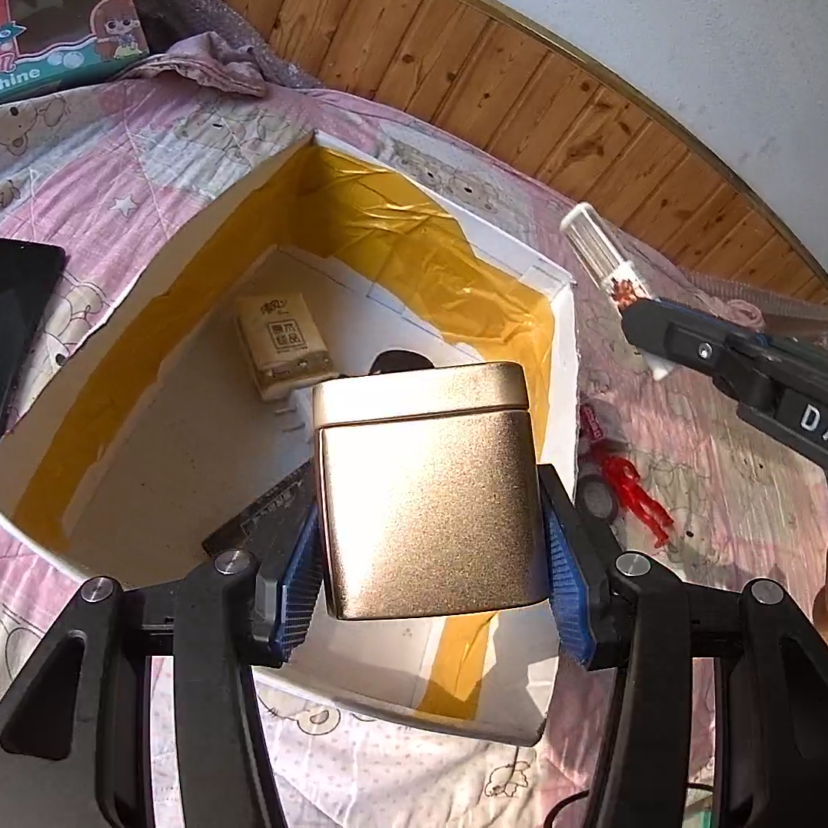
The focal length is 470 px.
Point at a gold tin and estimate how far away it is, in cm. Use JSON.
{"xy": [426, 458], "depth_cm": 9.2}
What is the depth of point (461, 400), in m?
0.095
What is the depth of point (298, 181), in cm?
33.3
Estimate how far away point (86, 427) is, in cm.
18.0
